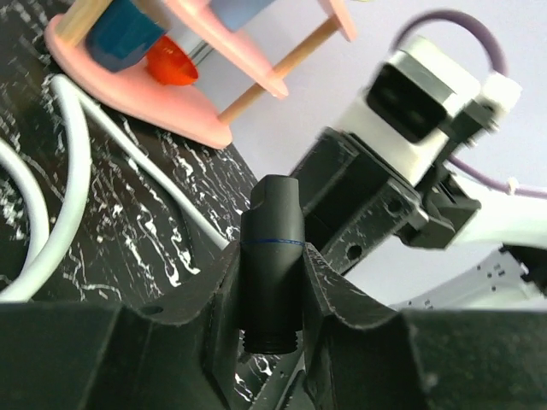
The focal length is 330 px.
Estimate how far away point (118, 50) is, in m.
0.483
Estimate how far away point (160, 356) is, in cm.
4.1
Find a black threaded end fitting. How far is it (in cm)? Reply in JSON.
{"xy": [257, 342], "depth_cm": 11.6}
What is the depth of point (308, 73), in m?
0.810
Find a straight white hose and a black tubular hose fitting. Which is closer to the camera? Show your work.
Straight white hose: pixel (12, 162), depth ≈ 31.1 cm
Black tubular hose fitting: pixel (272, 225), depth ≈ 12.1 cm
Compare the depths: 12.1 < 31.1
Closer: black tubular hose fitting
